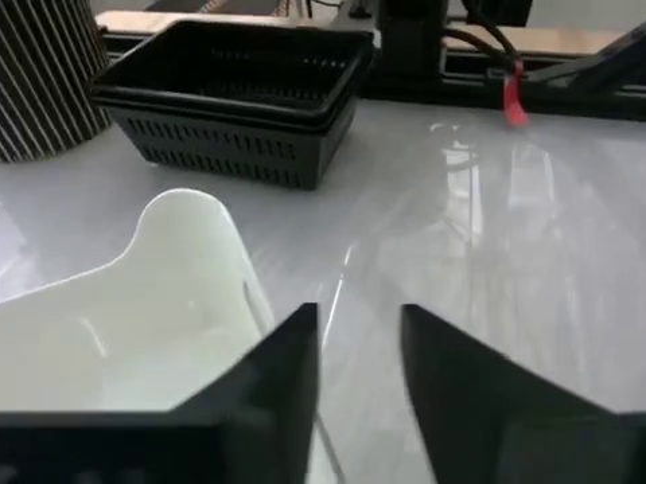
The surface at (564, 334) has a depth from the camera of 20.1 centimeters.
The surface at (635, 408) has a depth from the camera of 17.6 centimeters.
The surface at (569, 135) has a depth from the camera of 31.1 centimeters.
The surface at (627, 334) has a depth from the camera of 19.9 centimeters.
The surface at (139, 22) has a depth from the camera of 48.1 centimeters.
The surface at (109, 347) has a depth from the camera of 19.6 centimeters.
